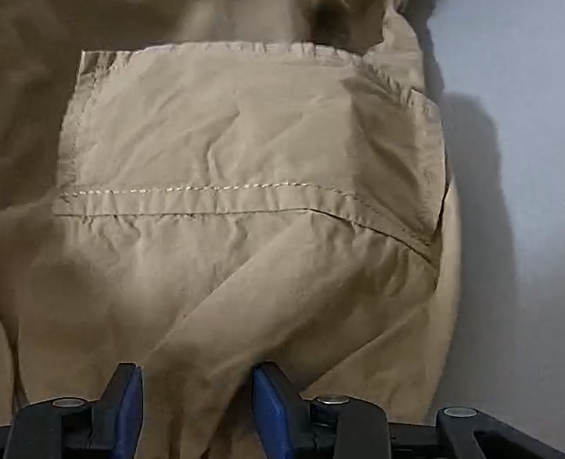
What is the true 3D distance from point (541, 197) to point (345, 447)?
About 0.150 m apart.
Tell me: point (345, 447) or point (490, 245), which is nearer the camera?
That would be point (345, 447).
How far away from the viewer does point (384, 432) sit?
Maybe 0.086 m.
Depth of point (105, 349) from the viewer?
I'd estimate 0.156 m.
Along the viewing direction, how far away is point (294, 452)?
0.091 m from the camera.
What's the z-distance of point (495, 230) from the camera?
It's 0.195 m away.
